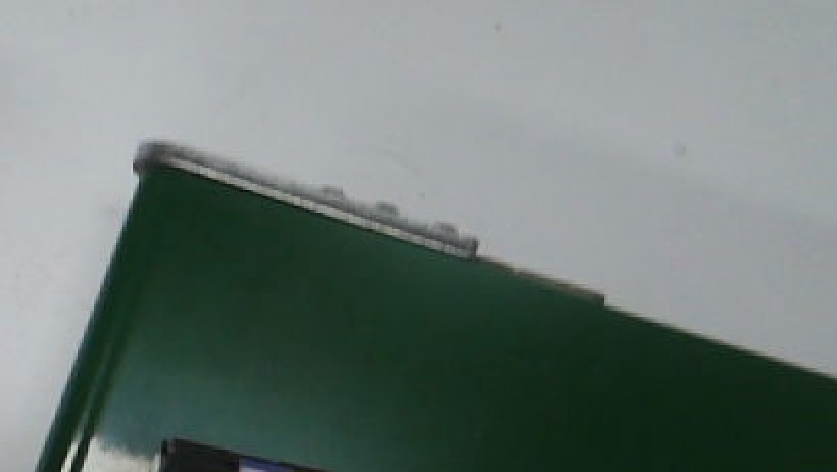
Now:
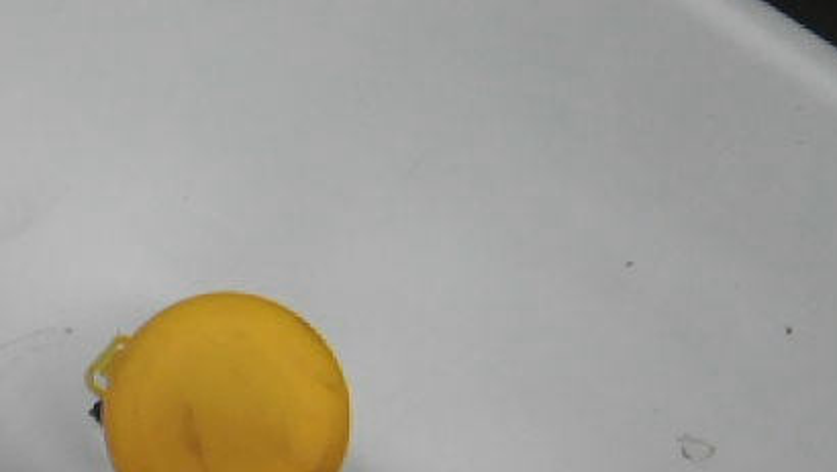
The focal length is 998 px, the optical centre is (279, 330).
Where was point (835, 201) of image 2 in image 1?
out of view
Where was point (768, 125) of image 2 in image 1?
out of view
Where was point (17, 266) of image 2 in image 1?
out of view
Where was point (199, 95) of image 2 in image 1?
out of view
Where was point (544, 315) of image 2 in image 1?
out of view
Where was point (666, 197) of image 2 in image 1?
out of view
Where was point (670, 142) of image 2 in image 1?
out of view
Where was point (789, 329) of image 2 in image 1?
out of view
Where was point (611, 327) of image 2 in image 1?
out of view
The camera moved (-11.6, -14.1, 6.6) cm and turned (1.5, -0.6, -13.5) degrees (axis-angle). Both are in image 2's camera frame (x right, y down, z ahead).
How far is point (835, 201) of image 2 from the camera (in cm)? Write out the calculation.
In image 1: out of view, so can't triangulate
Estimated depth ~ 26.4 cm
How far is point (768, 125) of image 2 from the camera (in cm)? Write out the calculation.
In image 1: out of view, so can't triangulate
Estimated depth ~ 26.5 cm
